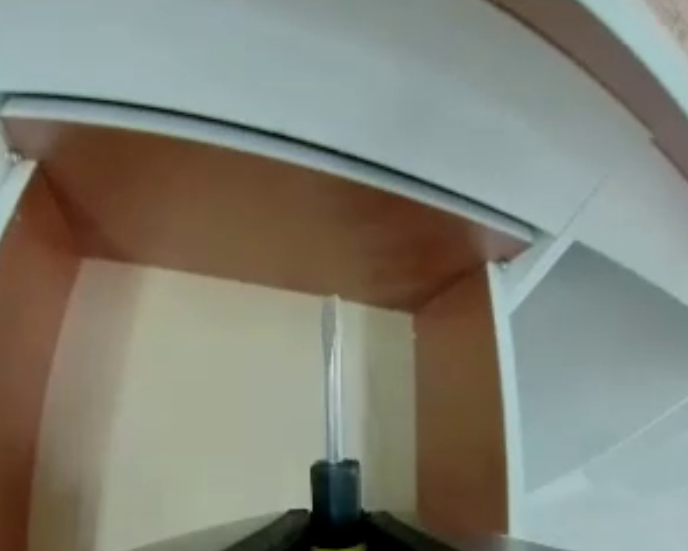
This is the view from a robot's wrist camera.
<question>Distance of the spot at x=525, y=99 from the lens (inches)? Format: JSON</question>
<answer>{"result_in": 5.5}</answer>
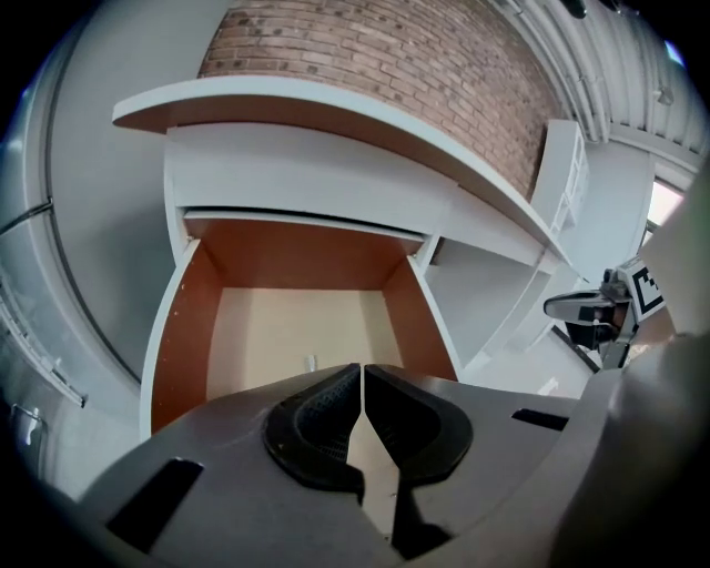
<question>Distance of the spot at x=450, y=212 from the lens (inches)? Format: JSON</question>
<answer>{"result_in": 7.9}</answer>
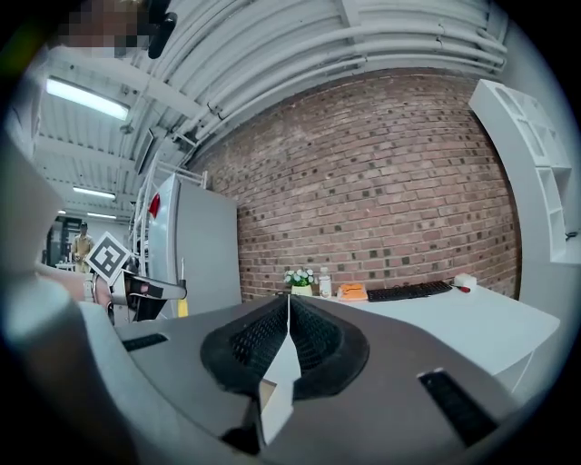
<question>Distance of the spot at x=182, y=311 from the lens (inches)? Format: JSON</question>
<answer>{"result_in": 7.9}</answer>
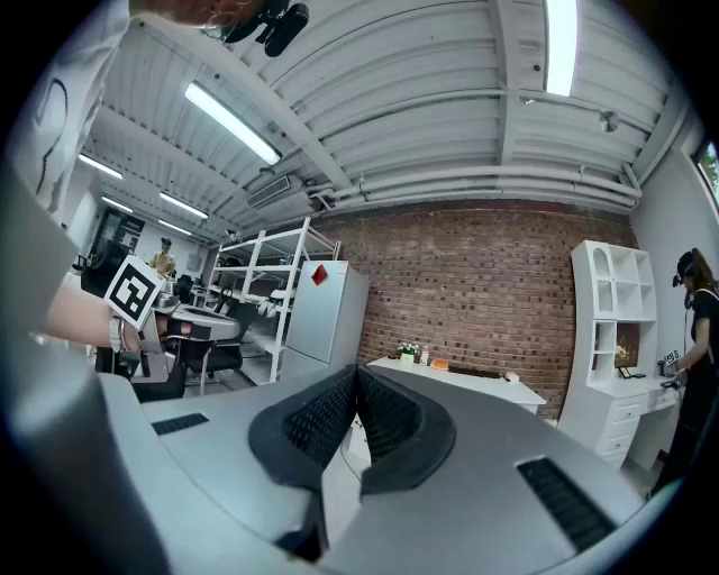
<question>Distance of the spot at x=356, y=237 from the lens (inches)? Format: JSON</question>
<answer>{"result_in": 85.3}</answer>
